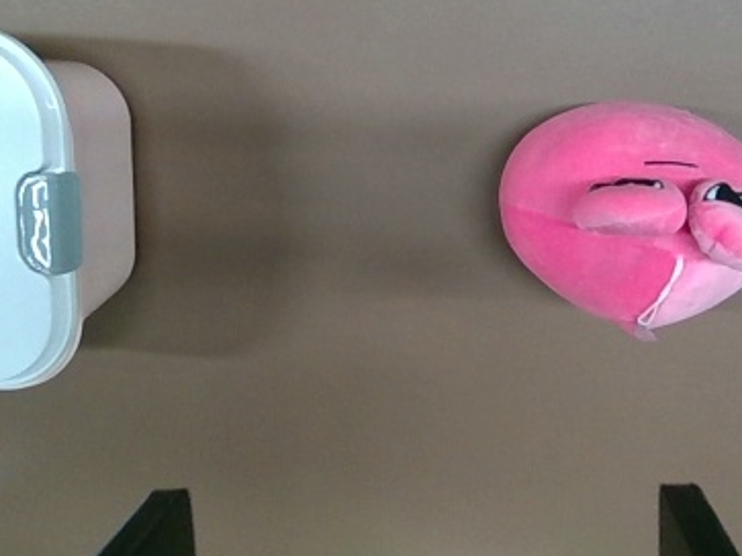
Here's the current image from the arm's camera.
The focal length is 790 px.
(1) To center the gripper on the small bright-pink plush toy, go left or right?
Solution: Right.
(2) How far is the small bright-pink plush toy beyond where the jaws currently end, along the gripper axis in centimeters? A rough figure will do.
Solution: 27 cm.
